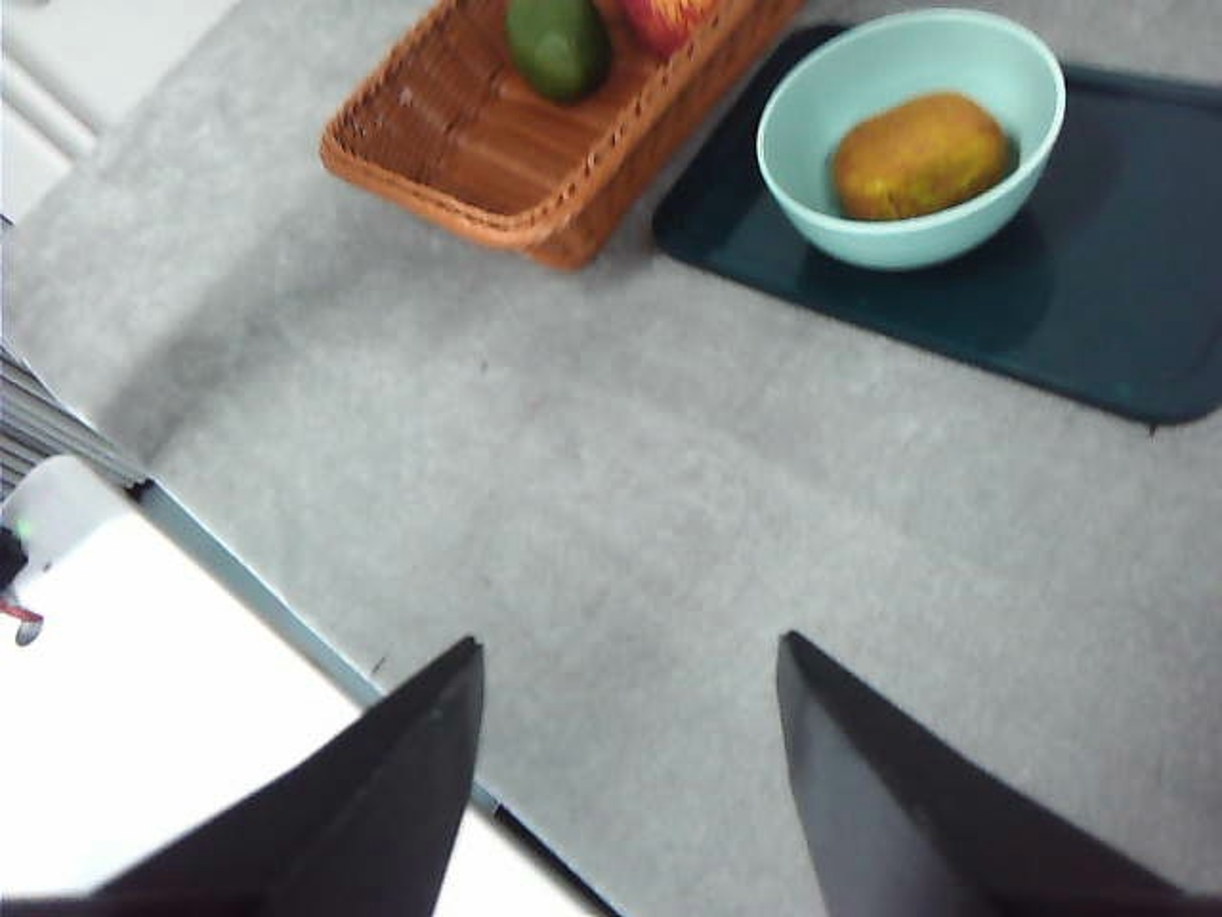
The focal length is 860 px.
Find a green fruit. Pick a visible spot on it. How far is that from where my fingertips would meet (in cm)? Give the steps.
Where the fingertips would meet: at (633, 662), depth ≈ 12.3 cm
Green fruit: at (558, 42), depth ≈ 47.2 cm
Forward = object depth − fingertip depth = 47.2 − 12.3 = 34.9 cm
Right of the fingertips ≈ -3.8 cm
Down from the fingertips ≈ -25.5 cm
Straight-line distance = √(forward² + right² + down²) = √(34.9² + (-3.8)² + (-25.5)²) = 43.4 cm
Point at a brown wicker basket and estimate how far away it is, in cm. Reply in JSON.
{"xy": [518, 134], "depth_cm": 51.8}
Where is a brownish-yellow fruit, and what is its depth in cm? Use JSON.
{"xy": [917, 157], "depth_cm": 35.6}
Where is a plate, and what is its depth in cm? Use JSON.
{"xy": [1127, 308], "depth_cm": 34.0}
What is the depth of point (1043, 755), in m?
0.284
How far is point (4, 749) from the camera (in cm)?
44.0
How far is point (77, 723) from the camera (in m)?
0.431
